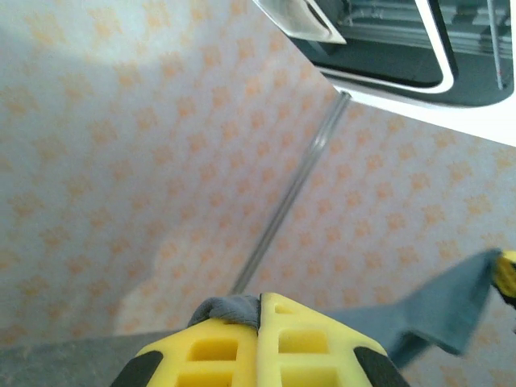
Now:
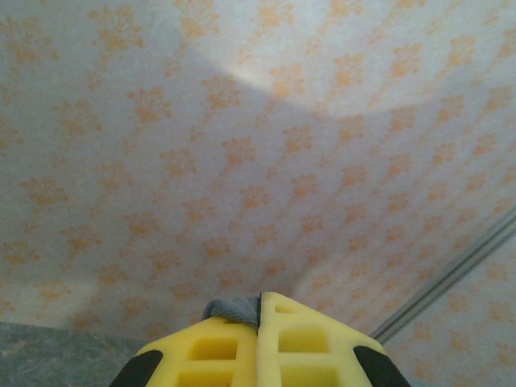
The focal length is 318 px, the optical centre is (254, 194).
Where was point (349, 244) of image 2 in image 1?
[180, 213]
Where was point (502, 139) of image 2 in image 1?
[269, 113]
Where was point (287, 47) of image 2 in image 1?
[68, 59]
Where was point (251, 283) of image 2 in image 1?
[101, 264]
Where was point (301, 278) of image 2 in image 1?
[147, 250]
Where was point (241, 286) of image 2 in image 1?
[91, 269]
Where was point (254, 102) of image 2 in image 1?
[51, 104]
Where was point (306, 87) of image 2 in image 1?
[95, 88]
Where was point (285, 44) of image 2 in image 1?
[64, 57]
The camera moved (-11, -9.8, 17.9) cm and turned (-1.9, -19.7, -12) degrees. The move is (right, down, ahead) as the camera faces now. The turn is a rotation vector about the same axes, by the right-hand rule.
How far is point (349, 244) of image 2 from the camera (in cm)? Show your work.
Same point in image 1: (180, 213)
Lens distortion: small
Without the rotation = (180, 213) rotated by (1.9, 19.7, 12) degrees = (289, 198)
Shift in x = 289 − 349 = -60 px
Pixels from centre = 289 − 254 = 35 px
Depth = (focal length × move right − pixels from centre × move ahead) / shift = (318 × (-11) − 35 × 17.9) / (-60) = (-3498 − 626.5) / (-60) = -4124.5 / (-60) = 68.7 cm
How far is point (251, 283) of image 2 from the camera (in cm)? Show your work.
Same point in image 1: (101, 264)
Lens distortion: small
Without the rotation = (101, 264) rotated by (1.9, 19.7, 12) degrees = (212, 228)
Shift in y = 228 − 283 = -55 px
Pixels from centre = 228 − 194 = 34 px
Depth = (focal length × move down − pixels from centre × move ahead) / shift = (318 × (-9.8) − 34 × 17.9) / (-55) = (-3116.4 − 608.6) / (-55) = -3725 / (-55) = 67.7 cm
